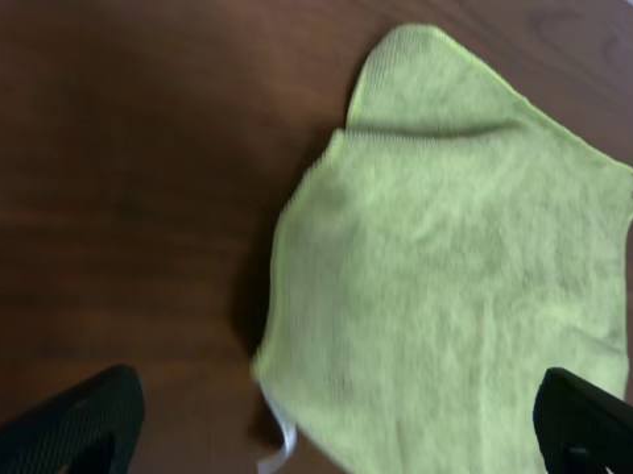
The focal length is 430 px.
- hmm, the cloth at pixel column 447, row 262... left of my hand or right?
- Right
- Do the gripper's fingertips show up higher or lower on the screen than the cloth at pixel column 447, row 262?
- Lower
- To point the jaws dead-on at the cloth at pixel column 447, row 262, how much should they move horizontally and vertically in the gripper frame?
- Right: 65 mm, then down: 48 mm
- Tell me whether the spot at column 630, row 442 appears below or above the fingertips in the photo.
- Below
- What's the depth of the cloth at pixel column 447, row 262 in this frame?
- Approx. 245 mm
